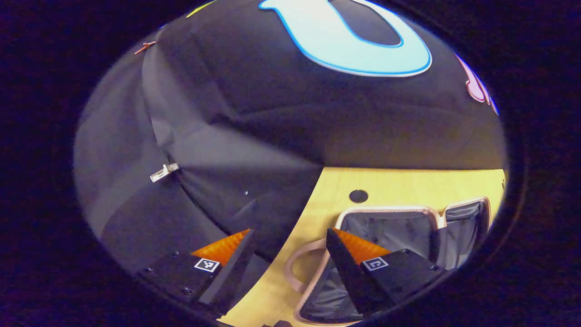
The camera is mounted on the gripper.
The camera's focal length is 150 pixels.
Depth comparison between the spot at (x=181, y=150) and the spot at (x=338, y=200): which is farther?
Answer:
the spot at (x=181, y=150)
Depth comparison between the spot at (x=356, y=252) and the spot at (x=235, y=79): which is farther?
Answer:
the spot at (x=235, y=79)
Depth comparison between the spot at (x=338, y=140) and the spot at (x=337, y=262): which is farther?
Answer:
the spot at (x=338, y=140)
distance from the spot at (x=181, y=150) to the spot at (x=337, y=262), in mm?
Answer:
659mm
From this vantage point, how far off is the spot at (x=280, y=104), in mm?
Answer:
293mm
